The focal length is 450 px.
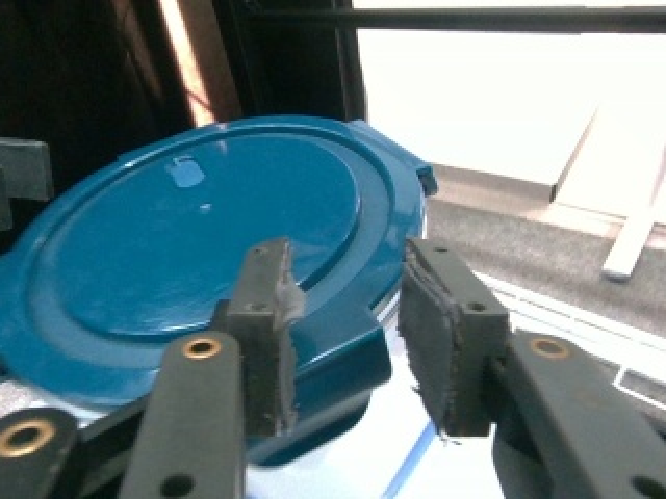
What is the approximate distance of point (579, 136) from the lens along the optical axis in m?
1.566

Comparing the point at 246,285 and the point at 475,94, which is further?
the point at 475,94

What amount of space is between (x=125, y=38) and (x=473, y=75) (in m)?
1.124

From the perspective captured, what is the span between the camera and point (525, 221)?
1.652 metres

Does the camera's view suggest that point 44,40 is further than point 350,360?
Yes

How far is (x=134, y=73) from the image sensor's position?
1.285 metres

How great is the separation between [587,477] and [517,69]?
1692mm

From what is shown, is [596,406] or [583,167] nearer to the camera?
[596,406]

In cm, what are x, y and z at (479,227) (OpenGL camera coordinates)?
(52.2, 7.8, -165.3)

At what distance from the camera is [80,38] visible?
1122 millimetres

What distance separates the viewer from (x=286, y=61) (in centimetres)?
145.7

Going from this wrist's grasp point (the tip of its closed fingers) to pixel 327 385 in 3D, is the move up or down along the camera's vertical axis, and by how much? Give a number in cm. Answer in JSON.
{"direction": "down", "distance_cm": 2.2}

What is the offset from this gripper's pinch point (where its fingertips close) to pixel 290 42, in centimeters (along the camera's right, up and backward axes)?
(-13.8, 65.5, -129.3)

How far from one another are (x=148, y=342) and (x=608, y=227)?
1.760 metres

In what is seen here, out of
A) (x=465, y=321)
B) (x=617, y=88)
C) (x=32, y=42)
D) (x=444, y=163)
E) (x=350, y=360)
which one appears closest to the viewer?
(x=465, y=321)

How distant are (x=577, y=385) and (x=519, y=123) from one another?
5.711 ft

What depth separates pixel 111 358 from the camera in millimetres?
115

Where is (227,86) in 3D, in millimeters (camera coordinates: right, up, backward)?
(-357, 551, -1505)

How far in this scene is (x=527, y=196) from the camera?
174.6 centimetres

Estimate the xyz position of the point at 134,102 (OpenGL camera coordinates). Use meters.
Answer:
(-0.594, 0.438, -1.311)

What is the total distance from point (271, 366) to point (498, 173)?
1831mm

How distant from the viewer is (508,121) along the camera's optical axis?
163.5cm

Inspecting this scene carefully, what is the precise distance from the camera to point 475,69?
157.5 centimetres

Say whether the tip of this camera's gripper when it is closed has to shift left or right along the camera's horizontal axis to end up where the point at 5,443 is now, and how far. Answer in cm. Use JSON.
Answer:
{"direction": "left", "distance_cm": 4.1}

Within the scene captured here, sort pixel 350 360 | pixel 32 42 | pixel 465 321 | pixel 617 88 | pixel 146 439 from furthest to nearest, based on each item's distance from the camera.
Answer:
pixel 617 88 > pixel 32 42 > pixel 350 360 > pixel 465 321 > pixel 146 439

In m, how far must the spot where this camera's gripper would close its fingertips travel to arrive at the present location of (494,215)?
1.695

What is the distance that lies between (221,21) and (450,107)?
0.860 meters
